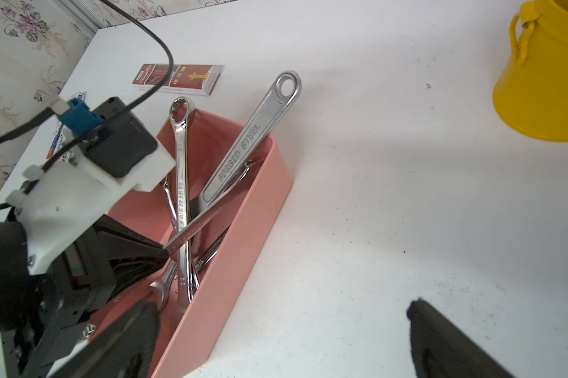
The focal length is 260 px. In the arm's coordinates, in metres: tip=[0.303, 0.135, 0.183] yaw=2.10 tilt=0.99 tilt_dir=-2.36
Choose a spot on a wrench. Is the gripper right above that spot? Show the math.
Wrench: at (186, 277)
Going straight down, the gripper lands at: (344, 313)
Offset right in the image ≈ -0.169 m
Offset up in the image ≈ 0.033 m
Image right, in the arm's axes = (cos(yaw), sin(yaw)) = (cos(2.10), sin(2.10)) = (-0.505, 0.863)
Image up, in the arm's axes = (-sin(yaw), cos(yaw)) = (-0.863, -0.505)
Move = offset right × image right + offset up × image up = -0.169 × (-0.505, 0.863) + 0.033 × (-0.863, -0.505) = (0.057, -0.163) m
Goal = tip + move = (0.303, 0.135) + (0.057, -0.163) = (0.360, -0.028) m
Distance to move = √(0.057² + (-0.163)²) = 0.173 m
Lined up (within 0.02 m)? 0.173 ≥ 0.02, so no
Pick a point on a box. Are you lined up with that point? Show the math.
Box: at (194, 78)
Going straight down, the gripper lands at: (344, 313)
Offset right in the image ≈ -0.213 m
Offset up in the image ≈ 0.334 m
Image right, in the arm's axes = (cos(yaw), sin(yaw)) = (cos(2.10), sin(2.10)) = (-0.505, 0.863)
Image up, in the arm's axes = (-sin(yaw), cos(yaw)) = (-0.863, -0.505)
Move = offset right × image right + offset up × image up = -0.213 × (-0.505, 0.863) + 0.334 × (-0.863, -0.505) = (-0.181, -0.352) m
Goal = tip + move = (0.303, 0.135) + (-0.181, -0.352) = (0.122, -0.217) m
Distance to move = √((-0.181)² + (-0.352)²) = 0.396 m
Lined up (within 0.02 m)? 0.396 ≥ 0.02, so no
